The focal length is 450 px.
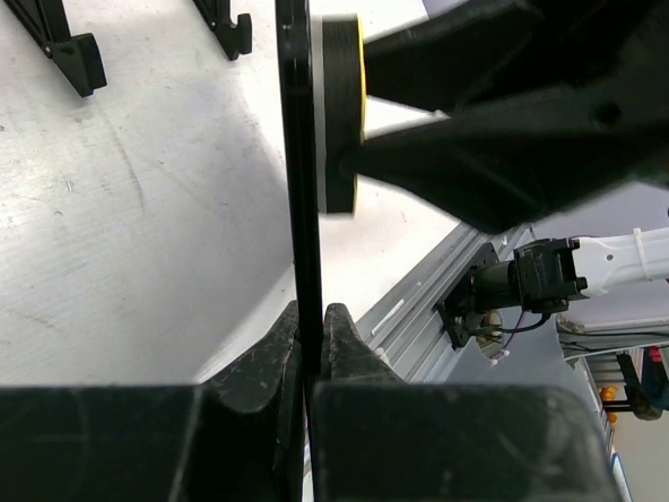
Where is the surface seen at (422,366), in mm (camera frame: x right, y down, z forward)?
(100, 132, 502)

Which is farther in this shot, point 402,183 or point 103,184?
point 103,184

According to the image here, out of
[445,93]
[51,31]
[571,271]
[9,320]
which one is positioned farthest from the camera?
[571,271]

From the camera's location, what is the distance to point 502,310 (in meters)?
0.670

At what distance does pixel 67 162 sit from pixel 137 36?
0.398 ft

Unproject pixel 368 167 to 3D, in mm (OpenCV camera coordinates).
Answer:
(12, -28, 151)

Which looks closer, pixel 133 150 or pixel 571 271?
pixel 133 150

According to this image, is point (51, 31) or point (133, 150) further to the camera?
point (133, 150)

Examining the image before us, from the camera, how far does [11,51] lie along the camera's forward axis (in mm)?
271

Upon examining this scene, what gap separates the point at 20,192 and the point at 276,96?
0.244 meters

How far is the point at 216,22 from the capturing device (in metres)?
0.378

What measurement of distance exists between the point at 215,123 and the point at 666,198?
27.89 inches

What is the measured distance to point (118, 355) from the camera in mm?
274

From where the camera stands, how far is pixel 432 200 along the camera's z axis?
171 mm

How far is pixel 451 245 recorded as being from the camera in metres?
0.614

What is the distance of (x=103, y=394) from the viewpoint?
0.035 m

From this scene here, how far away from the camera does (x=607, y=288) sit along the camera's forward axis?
1.564ft

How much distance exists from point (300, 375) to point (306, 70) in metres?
0.067

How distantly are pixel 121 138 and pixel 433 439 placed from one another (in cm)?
33.0

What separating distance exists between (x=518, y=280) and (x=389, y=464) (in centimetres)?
56.6

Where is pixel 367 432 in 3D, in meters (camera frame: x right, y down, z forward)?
(0.002, 0.013, 0.032)

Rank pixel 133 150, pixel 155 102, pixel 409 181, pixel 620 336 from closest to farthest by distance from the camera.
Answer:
pixel 409 181
pixel 133 150
pixel 155 102
pixel 620 336

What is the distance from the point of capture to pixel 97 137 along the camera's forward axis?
0.971 feet
